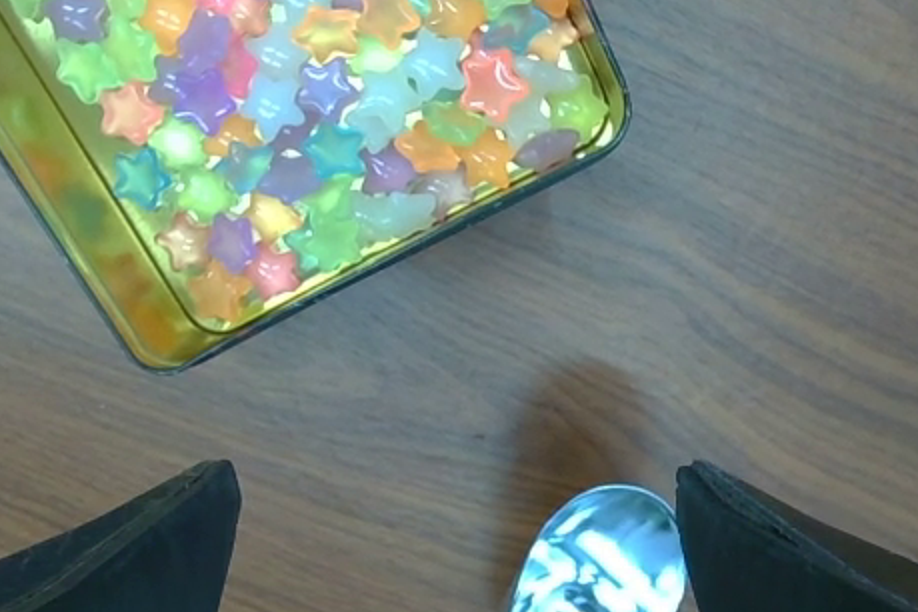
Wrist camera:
**Question:** If the wrist turned the camera toward the glossy star-shaped jelly candies, would it be turning left or right?
**Answer:** left

**Question:** If I nudge the glossy star-shaped jelly candies horizontally to increase its separation from the gripper, does it move right or left?
**Answer:** left

